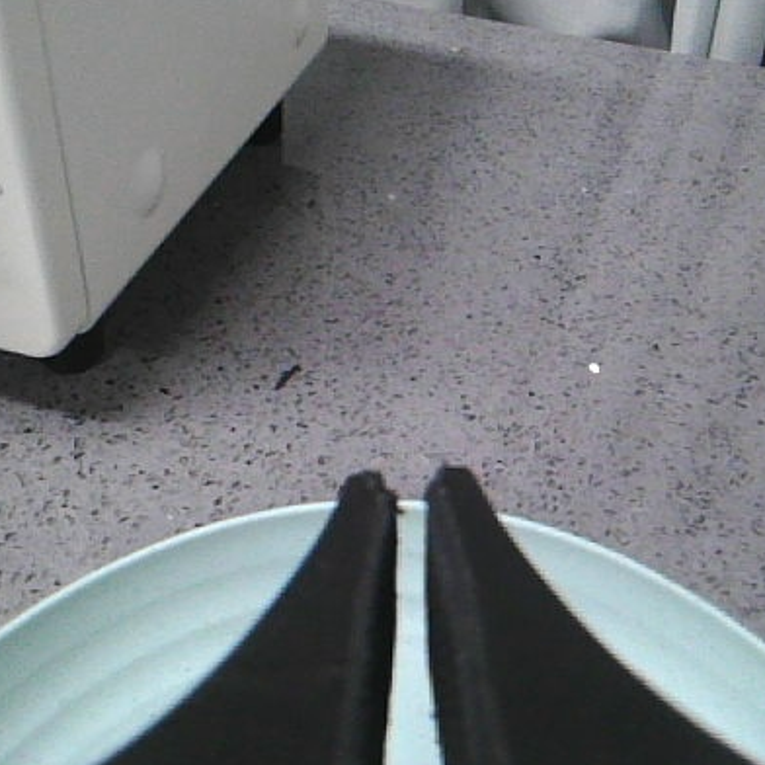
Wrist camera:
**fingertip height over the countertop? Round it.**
I'd estimate 10 cm.

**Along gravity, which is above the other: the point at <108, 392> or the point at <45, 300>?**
It's the point at <45, 300>.

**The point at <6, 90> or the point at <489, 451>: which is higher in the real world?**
The point at <6, 90> is higher.

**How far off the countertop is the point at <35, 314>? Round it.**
Its height is 4 cm.

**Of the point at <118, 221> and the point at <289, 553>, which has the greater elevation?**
It's the point at <118, 221>.

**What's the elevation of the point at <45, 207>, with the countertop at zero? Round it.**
It's 7 cm up.

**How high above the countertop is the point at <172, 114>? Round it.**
Its height is 7 cm.

